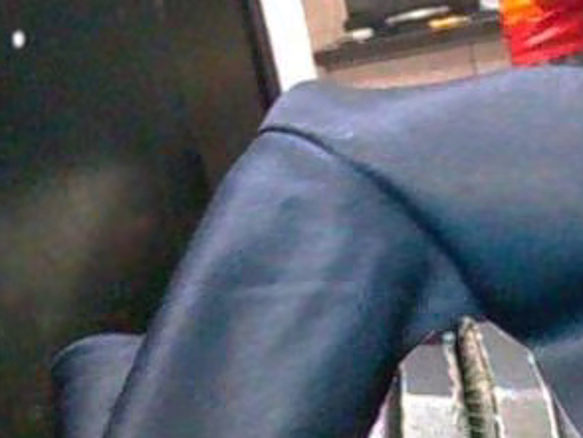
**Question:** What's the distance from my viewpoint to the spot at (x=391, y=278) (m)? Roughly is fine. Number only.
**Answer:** 0.11

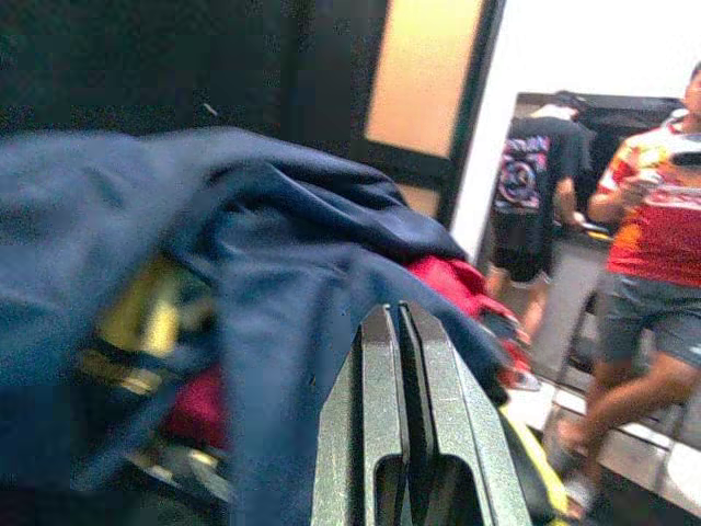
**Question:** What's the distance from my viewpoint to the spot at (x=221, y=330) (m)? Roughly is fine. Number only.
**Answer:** 0.20

